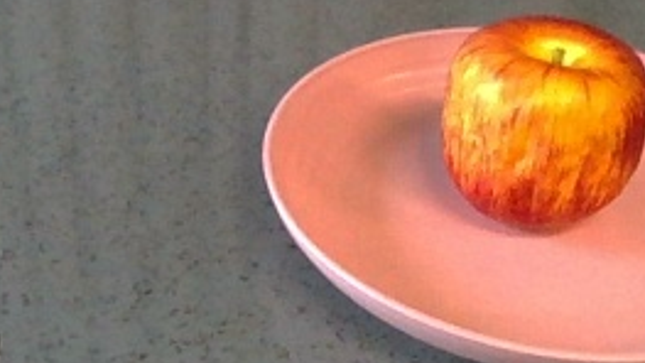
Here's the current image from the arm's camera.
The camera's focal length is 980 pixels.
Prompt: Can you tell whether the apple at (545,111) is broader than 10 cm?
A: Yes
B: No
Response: B: No

